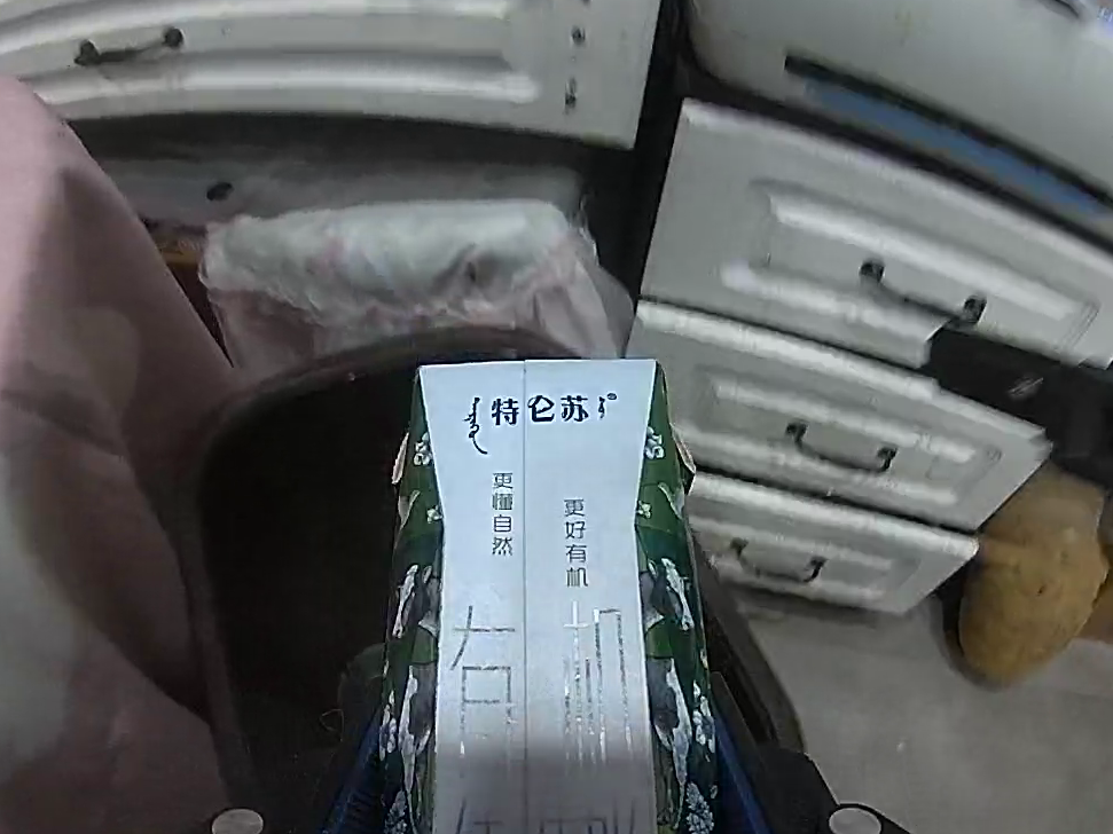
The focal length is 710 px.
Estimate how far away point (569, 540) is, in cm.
10.7
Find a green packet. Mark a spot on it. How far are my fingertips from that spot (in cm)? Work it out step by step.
Where the fingertips would meet: pixel (547, 697), depth ≈ 13.1 cm
Green packet: pixel (549, 749), depth ≈ 9.0 cm
Ahead = object depth - fingertip depth = 9.0 - 13.1 = -4.1 cm
Right of the fingertips ≈ 0.0 cm
Down from the fingertips ≈ -0.3 cm
Distance = √(ahead² + right² + down²) = √((-4.1)² + 0.0² + (-0.3)²) = 4.1 cm
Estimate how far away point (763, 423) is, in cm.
62.0
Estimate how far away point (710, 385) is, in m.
0.596
